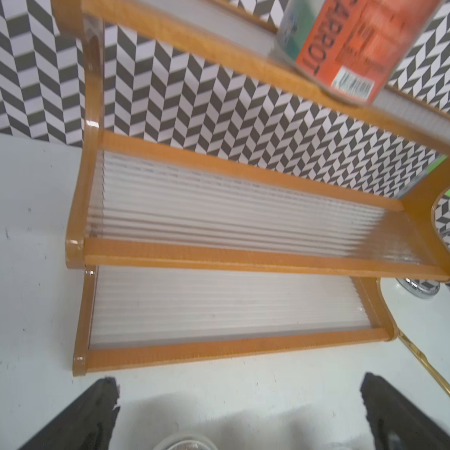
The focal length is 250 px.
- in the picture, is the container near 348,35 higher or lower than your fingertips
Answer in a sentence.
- In the picture, the container near 348,35 appears higher than the fingertips.
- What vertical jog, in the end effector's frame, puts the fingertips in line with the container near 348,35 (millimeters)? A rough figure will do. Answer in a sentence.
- To line the gripper up with the container near 348,35 in its own frame, it must move 120 millimetres up.
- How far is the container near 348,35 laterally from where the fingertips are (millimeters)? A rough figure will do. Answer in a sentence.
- To line the gripper up with the container near 348,35, it needs to move 71 millimetres to the right.
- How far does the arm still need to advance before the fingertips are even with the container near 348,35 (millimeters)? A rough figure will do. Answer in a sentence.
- In the gripper's forward direction, the gap from the tips to the container near 348,35 measures 123 millimetres.
